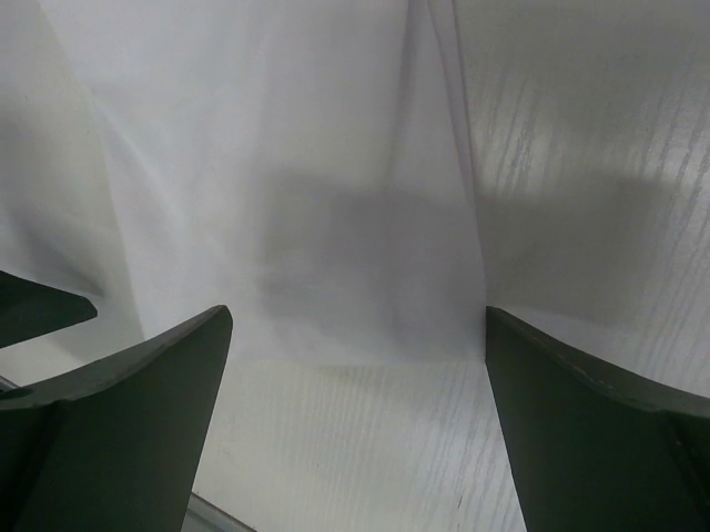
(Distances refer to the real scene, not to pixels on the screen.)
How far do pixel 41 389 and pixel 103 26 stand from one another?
211 mm

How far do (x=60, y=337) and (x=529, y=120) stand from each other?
32.1 cm

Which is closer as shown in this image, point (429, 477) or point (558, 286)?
point (558, 286)

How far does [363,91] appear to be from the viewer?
0.539 ft

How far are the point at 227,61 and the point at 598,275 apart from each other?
17.2 cm

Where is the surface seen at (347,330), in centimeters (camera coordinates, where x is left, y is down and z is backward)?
(0.4, 2.7, -19.4)

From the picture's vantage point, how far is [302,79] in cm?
17.5

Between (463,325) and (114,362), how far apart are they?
0.123 m

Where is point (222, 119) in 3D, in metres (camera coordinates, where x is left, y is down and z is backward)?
(0.061, -0.068, -0.197)

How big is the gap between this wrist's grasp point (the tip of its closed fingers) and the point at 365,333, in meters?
0.042

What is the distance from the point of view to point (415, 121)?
0.515 ft

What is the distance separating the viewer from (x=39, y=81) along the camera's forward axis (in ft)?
0.802

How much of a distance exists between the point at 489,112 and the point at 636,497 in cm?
11.9

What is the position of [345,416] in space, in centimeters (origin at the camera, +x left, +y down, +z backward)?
(0.6, 7.4, -21.8)

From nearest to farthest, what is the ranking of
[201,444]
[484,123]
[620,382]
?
1. [620,382]
2. [201,444]
3. [484,123]

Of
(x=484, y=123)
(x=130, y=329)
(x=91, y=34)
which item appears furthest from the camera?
(x=130, y=329)

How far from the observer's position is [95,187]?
246 mm

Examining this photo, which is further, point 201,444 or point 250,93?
point 250,93

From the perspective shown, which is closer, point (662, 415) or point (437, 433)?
point (662, 415)

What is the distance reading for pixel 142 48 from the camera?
0.207m

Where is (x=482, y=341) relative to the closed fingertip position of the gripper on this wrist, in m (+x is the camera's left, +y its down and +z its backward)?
(-0.051, 0.011, -0.021)

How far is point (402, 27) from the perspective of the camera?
15.1cm

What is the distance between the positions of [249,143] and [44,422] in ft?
0.502

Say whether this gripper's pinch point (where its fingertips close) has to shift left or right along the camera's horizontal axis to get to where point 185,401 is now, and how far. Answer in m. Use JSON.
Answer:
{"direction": "left", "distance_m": 0.043}

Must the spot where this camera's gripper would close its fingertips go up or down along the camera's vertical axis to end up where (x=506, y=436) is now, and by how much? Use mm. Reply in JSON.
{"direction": "down", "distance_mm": 32}

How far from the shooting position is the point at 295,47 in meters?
0.171

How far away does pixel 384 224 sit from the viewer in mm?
175
